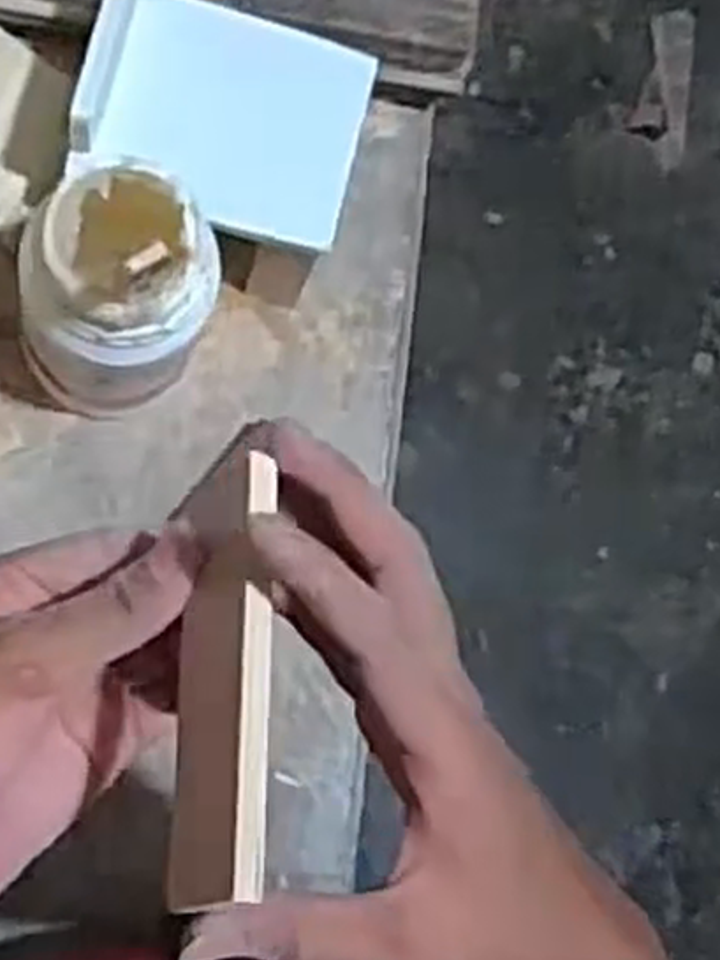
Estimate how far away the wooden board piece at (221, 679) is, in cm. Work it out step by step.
Endpoints: (230, 450), (214, 911)
True span ≈ 11.6 cm
Span in the image = sqrt((230 - 214)^2 + (911 - 450)^2) = 461 px
Focal length ≈ 1320 px
Distance from the camera = focal length * true span / span in the image = 1320 * 11.6 / 461 = 33.2 cm
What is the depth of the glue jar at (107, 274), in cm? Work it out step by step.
Endpoints: (118, 163), (118, 413)
True span ≈ 10.3 cm
Span in the image = 413 - 163 = 250 px
Distance from the camera = focal length * true span / span in the image = 1320 * 10.3 / 250 = 54.4 cm
